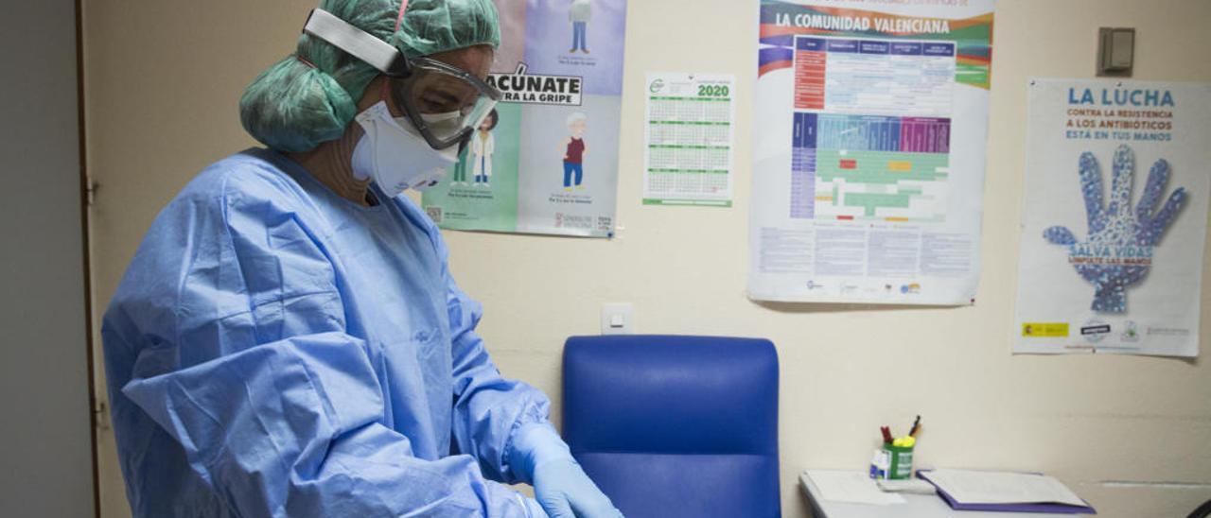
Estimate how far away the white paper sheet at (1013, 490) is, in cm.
172.8
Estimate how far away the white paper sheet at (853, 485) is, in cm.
172.9
